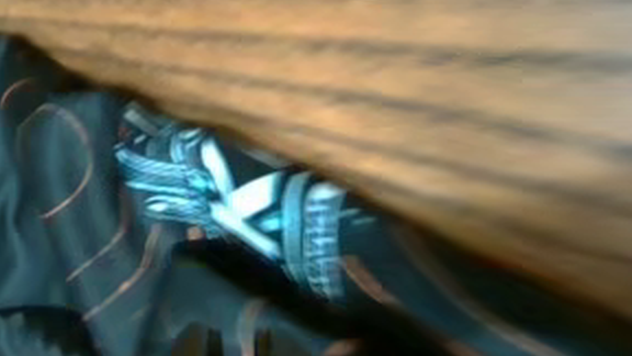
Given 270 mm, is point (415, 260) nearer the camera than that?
Yep.

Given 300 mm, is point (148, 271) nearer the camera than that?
Yep.

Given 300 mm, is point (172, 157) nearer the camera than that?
Yep.

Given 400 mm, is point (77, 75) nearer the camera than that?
Yep.

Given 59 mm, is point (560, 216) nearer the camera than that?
Nope.

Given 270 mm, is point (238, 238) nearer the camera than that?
Yep.

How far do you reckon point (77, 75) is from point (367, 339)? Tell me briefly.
About 103 mm.

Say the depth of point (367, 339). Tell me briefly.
Its depth is about 122 mm.

